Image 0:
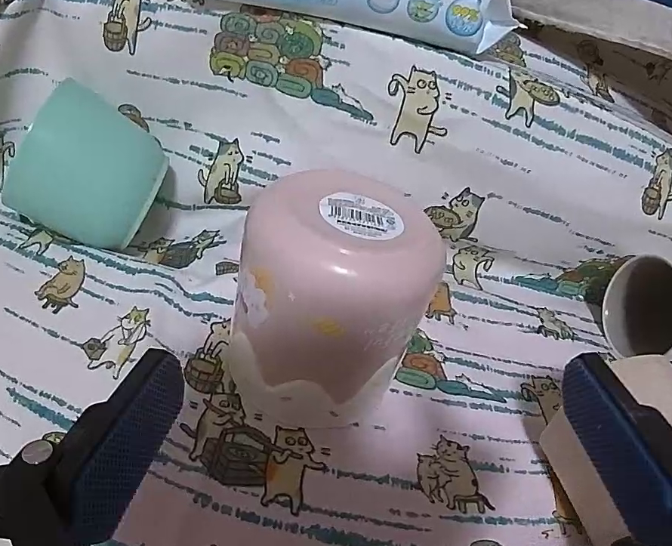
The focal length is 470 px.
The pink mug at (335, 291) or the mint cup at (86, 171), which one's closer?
Weighing the mint cup at (86, 171) against the pink mug at (335, 291) for camera distance, the nearer is the pink mug.
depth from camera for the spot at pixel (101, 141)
The z-distance from the camera to the spot at pixel (101, 141) is 23.9 cm.
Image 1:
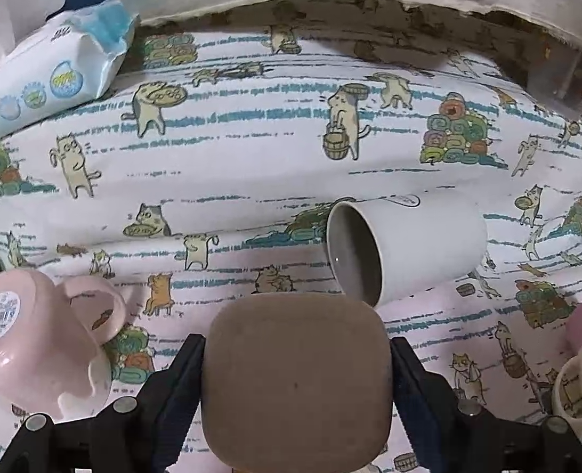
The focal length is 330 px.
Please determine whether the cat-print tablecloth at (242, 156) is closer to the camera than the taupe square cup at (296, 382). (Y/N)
N
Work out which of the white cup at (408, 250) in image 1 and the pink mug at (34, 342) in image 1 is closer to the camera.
Between the white cup at (408, 250) in image 1 and the pink mug at (34, 342) in image 1, the lens is nearest to the pink mug.
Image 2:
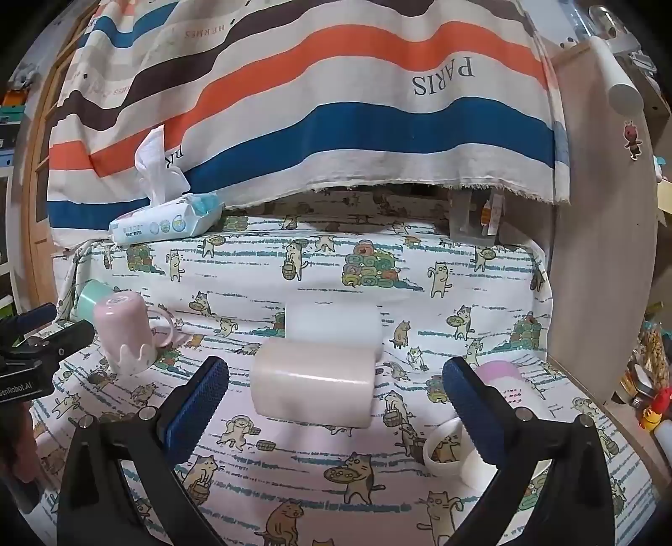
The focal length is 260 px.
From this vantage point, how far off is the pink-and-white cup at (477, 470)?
The depth of the pink-and-white cup at (477, 470) is 11.8 cm.
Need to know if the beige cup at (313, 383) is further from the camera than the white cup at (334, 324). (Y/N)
N
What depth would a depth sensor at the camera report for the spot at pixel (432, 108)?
The spot at pixel (432, 108) is at a depth of 29.2 cm.
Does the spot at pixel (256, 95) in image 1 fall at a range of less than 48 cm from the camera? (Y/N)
Y
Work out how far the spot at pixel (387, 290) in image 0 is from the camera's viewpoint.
The camera sees the spot at pixel (387, 290) in image 0 at a depth of 16.4 cm.
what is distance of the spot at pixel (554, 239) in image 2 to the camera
The z-distance from the camera to the spot at pixel (554, 239) in image 2 is 30.1 cm.
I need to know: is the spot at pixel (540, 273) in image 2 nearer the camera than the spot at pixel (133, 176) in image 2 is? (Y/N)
Y
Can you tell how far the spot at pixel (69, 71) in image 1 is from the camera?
The spot at pixel (69, 71) in image 1 has a depth from the camera of 15.5 cm.
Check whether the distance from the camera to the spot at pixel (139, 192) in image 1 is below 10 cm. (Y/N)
N
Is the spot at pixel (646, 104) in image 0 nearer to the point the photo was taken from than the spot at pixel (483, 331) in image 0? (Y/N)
N
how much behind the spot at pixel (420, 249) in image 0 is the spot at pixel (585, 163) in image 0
Depth-wise, the spot at pixel (585, 163) in image 0 exceeds the spot at pixel (420, 249) in image 0 by 9.9 cm.
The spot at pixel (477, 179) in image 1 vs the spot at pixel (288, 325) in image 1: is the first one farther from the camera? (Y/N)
Y
